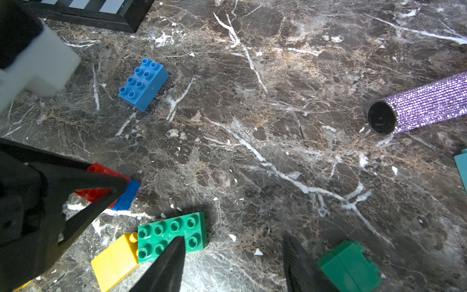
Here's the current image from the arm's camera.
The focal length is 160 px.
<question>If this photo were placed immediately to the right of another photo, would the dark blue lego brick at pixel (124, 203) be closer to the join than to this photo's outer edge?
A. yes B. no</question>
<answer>A. yes</answer>
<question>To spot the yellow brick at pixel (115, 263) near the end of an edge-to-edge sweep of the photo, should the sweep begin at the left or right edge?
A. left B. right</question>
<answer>B. right</answer>
